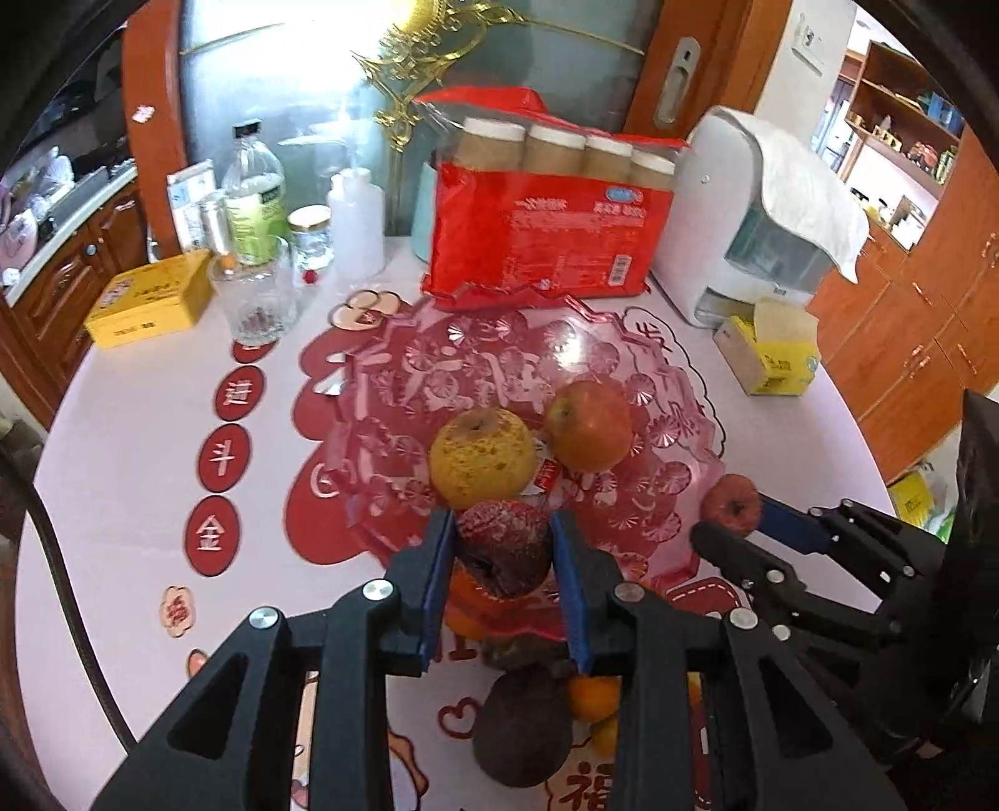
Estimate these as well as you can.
| the apple at (587,420) range from camera (m) | 0.26 |
| true width of the apple at (587,420) (m) | 0.06 |
| the yellow box at (782,367) distance to camera (m) | 0.37 |
| the yellow box at (782,367) → the apple at (587,420) length (m) | 0.31 |
